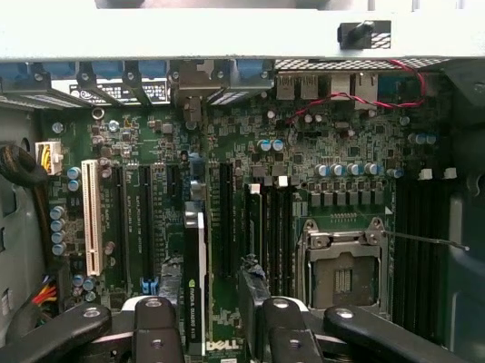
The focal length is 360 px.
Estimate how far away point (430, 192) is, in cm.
28.6
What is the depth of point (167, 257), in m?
0.280
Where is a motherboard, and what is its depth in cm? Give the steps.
Location: (276, 186)
Edge pixels: (55, 256), (395, 200)
Apparent size = sqrt((395 - 55)**2 + (256 - 200)**2) = 345 px
Actual size ~ 27.1 cm
Depth = focal length * actual size / apparent size = 360 * 27.1 / 345 = 28.3 cm
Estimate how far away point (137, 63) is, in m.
0.158
